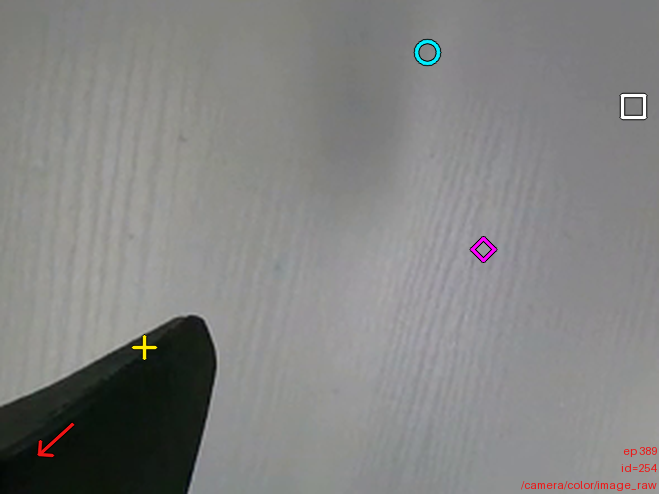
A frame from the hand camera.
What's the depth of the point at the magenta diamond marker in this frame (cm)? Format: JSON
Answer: {"answer_cm": 32.9}
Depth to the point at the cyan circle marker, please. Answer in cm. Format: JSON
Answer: {"answer_cm": 31.4}
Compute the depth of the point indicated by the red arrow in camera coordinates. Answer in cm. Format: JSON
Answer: {"answer_cm": 9.7}
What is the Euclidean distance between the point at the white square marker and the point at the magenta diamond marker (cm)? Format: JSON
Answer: {"answer_cm": 8.0}
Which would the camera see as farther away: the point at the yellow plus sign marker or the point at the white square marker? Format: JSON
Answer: {"answer": "point at the white square marker"}
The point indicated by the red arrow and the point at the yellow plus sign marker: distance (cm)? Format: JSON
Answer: {"answer_cm": 3.7}
